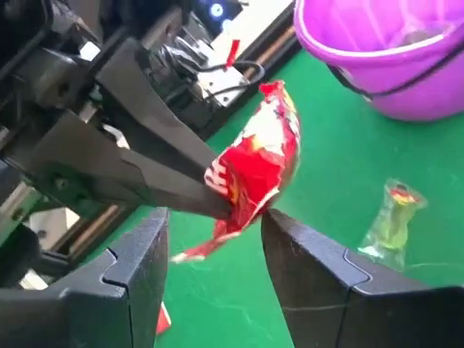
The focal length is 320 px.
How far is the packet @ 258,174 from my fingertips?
2.2 cm.
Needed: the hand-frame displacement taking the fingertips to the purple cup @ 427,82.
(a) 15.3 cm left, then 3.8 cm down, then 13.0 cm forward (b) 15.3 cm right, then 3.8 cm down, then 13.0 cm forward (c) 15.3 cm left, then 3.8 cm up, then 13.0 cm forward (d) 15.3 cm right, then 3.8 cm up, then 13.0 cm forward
d
